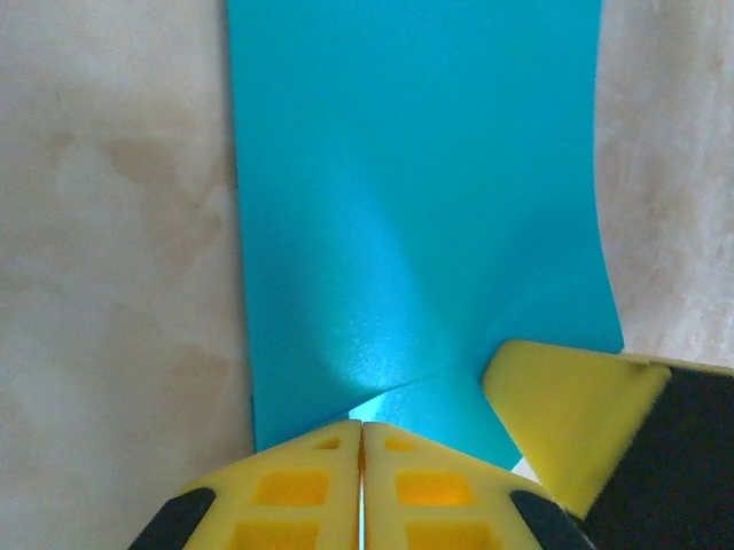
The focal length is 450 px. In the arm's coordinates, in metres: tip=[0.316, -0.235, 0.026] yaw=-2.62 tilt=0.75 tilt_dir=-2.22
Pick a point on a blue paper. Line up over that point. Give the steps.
Blue paper: pixel (413, 206)
Going straight down, the gripper lands at: (333, 424)
Error right in the picture ≈ 0.023 m
Error up in the picture ≈ 0.048 m
Picture right, in the arm's axes = (cos(yaw), sin(yaw)) = (cos(-2.62), sin(-2.62)) = (-0.867, -0.498)
Picture up, in the arm's axes = (-sin(yaw), cos(yaw)) = (0.498, -0.867)
Move = error right × picture right + error up × picture up = 0.023 × (-0.867, -0.498) + 0.048 × (0.498, -0.867) = (0.004, -0.053) m
Target = tip + move = (0.316, -0.235) + (0.004, -0.053) = (0.320, -0.288) m
Length of the move = √(0.004² + (-0.053)²) = 0.053 m
Lined up to begin with (within 0.02 m)? 0.053 ≥ 0.02, so no
